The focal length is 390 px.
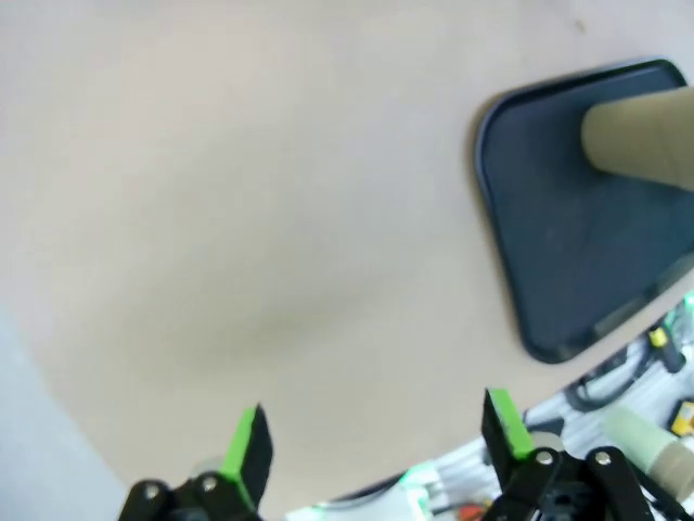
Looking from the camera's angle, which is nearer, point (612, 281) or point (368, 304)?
point (368, 304)

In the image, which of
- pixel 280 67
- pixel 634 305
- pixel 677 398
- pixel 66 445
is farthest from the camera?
pixel 677 398

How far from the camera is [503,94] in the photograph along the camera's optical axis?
0.287 m

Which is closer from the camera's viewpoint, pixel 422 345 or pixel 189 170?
pixel 189 170

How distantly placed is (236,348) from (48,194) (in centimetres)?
20.6

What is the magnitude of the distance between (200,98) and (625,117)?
33.5 centimetres

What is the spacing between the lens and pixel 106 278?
0.279m

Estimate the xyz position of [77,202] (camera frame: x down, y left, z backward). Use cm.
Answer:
(-5.1, 21.2, -26.0)

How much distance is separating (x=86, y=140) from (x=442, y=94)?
0.919ft

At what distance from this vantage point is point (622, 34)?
0.285 metres

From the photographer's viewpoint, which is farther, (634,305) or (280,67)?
(634,305)

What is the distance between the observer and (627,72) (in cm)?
29.2

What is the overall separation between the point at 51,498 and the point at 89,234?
0.357m

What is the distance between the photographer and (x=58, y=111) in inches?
9.37

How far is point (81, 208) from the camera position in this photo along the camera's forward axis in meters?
0.262

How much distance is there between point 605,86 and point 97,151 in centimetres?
45.1

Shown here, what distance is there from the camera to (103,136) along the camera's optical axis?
9.89 inches

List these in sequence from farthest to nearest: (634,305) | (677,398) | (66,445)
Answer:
(677,398), (634,305), (66,445)

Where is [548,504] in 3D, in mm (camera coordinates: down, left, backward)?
(63, -54, -83)

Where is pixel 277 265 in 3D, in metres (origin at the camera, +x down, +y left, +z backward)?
(-0.001, 0.052, -0.298)

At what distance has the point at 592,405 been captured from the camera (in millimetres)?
579

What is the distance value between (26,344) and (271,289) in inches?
9.84

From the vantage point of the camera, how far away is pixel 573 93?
0.293m
